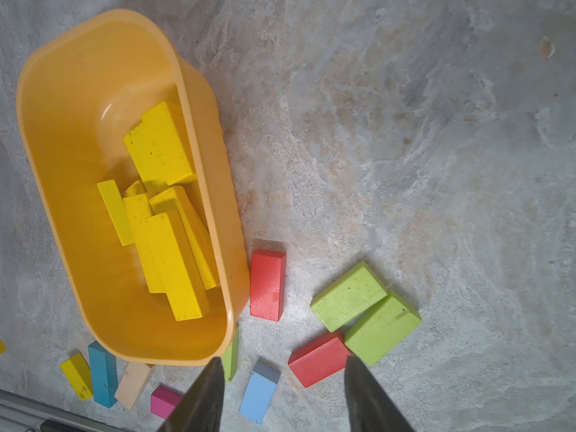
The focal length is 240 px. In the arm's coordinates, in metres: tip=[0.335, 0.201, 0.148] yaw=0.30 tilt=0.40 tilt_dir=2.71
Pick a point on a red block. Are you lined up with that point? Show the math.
Red block: at (266, 260)
Where the gripper would land: (331, 256)
Offset right in the picture: about -0.056 m
Offset up in the picture: about -0.004 m
Picture right, in the arm's axes = (cos(yaw), sin(yaw)) = (cos(0.30), sin(0.30)) = (0.955, 0.296)
Picture up, in the arm's axes = (-sin(yaw), cos(yaw)) = (-0.296, 0.955)
Move = offset right * picture right + offset up * picture up = -0.056 * (0.955, 0.296) + (-0.004) * (-0.296, 0.955) = (-0.052, -0.020) m
Target = tip + move = (0.335, 0.201) + (-0.052, -0.020) = (0.283, 0.181) m
Length of the move = sqrt((-0.052)^2 + (-0.020)^2) = 0.056 m
Lined up (within 0.02 m)? 0.056 >= 0.02, so no
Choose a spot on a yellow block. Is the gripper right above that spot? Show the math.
Yellow block: at (183, 284)
Where the gripper would land: (331, 256)
Offset right in the picture: about -0.120 m
Offset up in the picture: about -0.019 m
Picture right, in the arm's axes = (cos(yaw), sin(yaw)) = (cos(0.30), sin(0.30)) = (0.955, 0.296)
Picture up, in the arm's axes = (-sin(yaw), cos(yaw)) = (-0.296, 0.955)
Move = offset right * picture right + offset up * picture up = -0.120 * (0.955, 0.296) + (-0.019) * (-0.296, 0.955) = (-0.109, -0.054) m
Target = tip + move = (0.335, 0.201) + (-0.109, -0.054) = (0.226, 0.147) m
Length of the move = sqrt((-0.109)^2 + (-0.054)^2) = 0.122 m
Lined up (within 0.02 m)? 0.122 >= 0.02, so no
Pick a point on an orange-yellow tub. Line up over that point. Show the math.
Orange-yellow tub: at (111, 68)
Where the gripper would land: (331, 256)
Offset right in the picture: about -0.184 m
Offset up in the picture: about 0.148 m
Picture right, in the arm's axes = (cos(yaw), sin(yaw)) = (cos(0.30), sin(0.30)) = (0.955, 0.296)
Picture up, in the arm's axes = (-sin(yaw), cos(yaw)) = (-0.296, 0.955)
Move = offset right * picture right + offset up * picture up = -0.184 * (0.955, 0.296) + 0.148 * (-0.296, 0.955) = (-0.220, 0.087) m
Target = tip + move = (0.335, 0.201) + (-0.220, 0.087) = (0.115, 0.288) m
Length of the move = sqrt((-0.220)^2 + 0.087^2) = 0.237 m
Lined up to begin with (within 0.02 m)? 0.237 >= 0.02, so no
